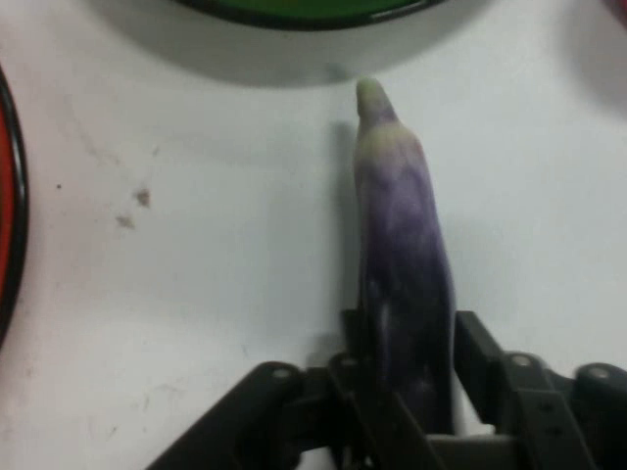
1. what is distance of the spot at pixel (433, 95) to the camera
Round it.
23 cm
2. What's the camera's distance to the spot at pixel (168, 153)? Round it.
23 cm
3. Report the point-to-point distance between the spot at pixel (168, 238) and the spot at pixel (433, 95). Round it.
11 cm
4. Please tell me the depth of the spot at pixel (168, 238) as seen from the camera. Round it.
23 cm
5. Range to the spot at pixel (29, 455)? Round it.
23 cm
